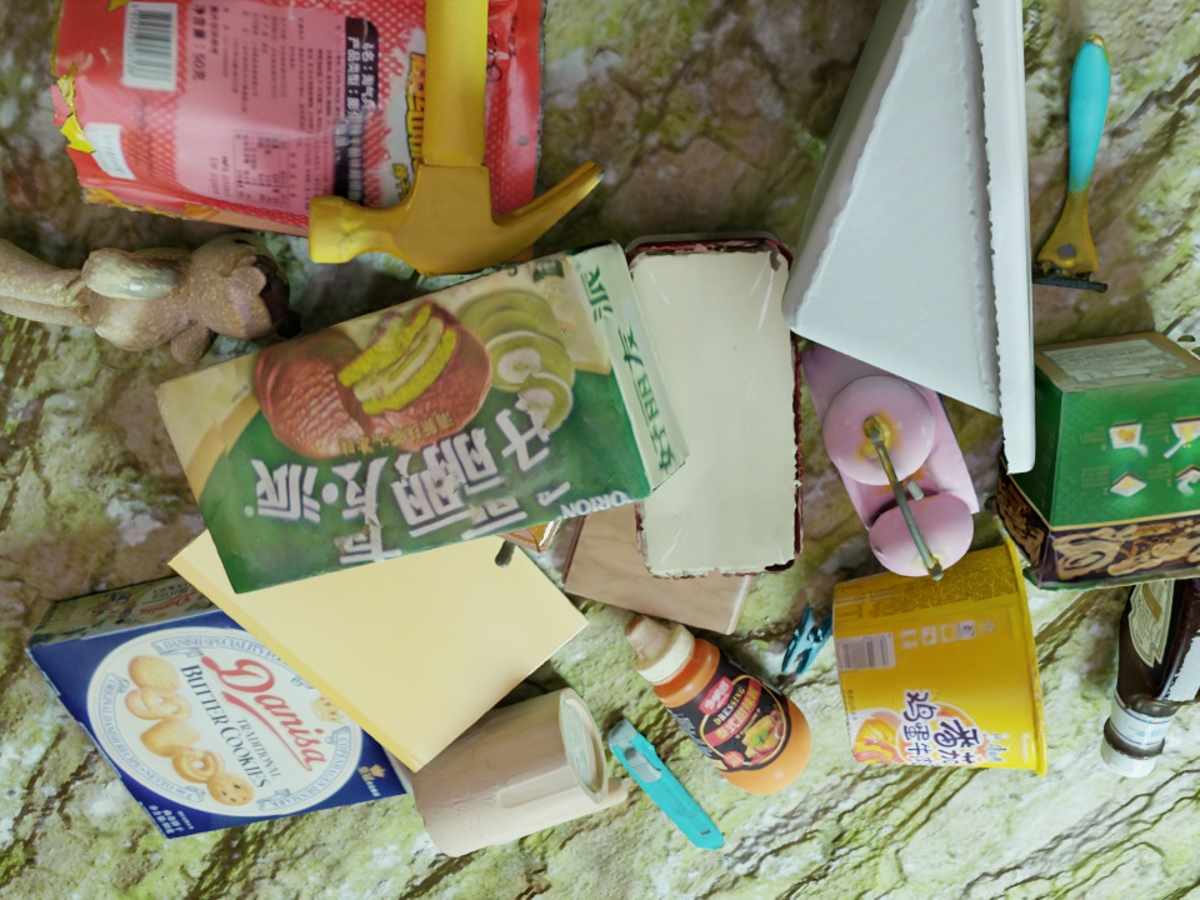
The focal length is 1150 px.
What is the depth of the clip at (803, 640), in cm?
74.3
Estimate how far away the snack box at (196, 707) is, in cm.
73.0
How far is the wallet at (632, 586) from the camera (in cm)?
69.2
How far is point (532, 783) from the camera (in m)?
0.720
